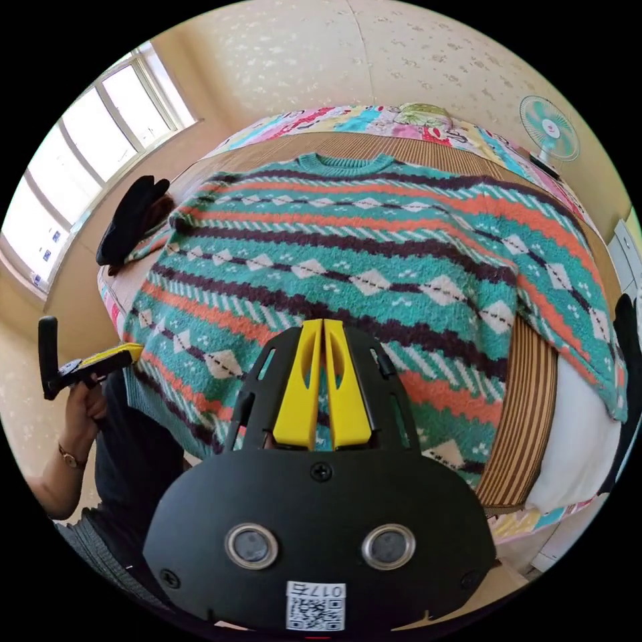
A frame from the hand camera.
Out of point 400,489 and point 400,347, closest to the camera is point 400,489.
Taking depth into account, point 173,364 and point 400,347 are 285 mm apart.
In this image, the depth of point 173,364 is roughly 210 mm.
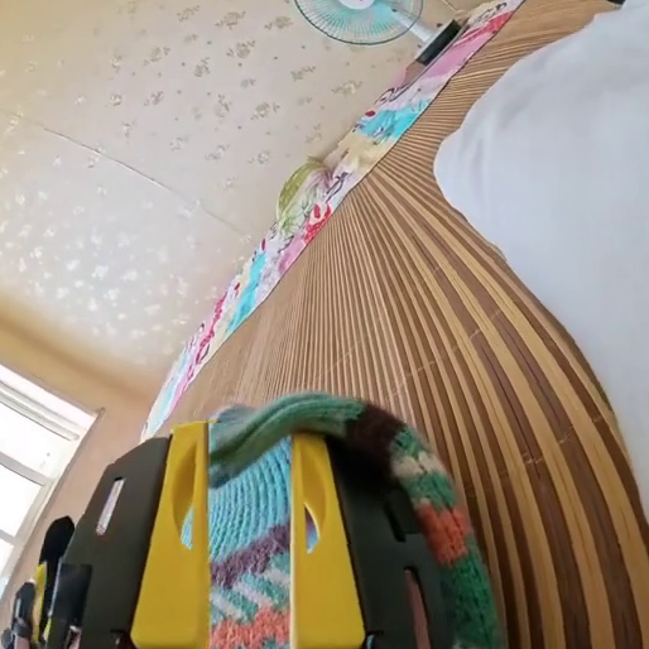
Out of point 118,308 and point 219,131, closest to the camera is point 219,131.
Taking depth into account, point 15,528 and point 219,131 are 2415 mm apart.
In this image, the depth of point 15,520 is roughly 1320 mm.
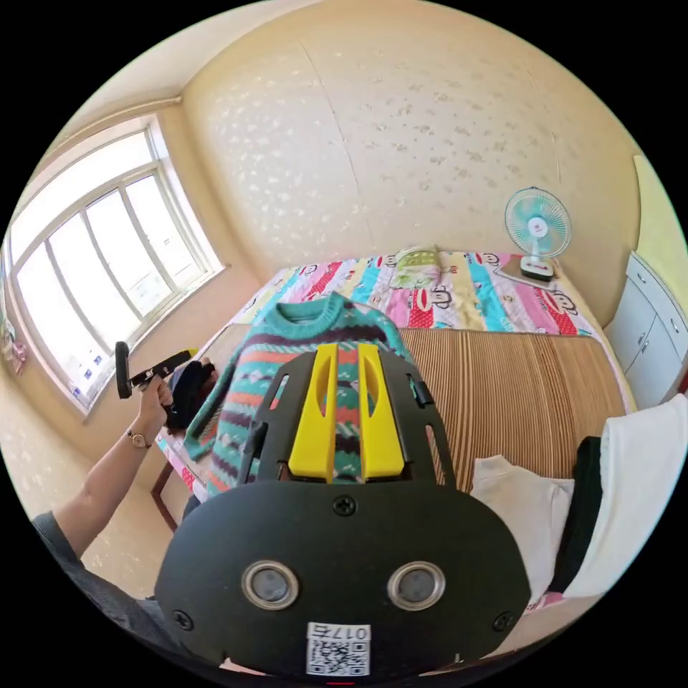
Out of point 171,324 and point 419,180, closest to the camera is point 419,180.
Taking depth into account, point 231,231 and point 436,237 are 2082 mm apart.
In this image, the depth of point 421,182 is roughly 983 mm.
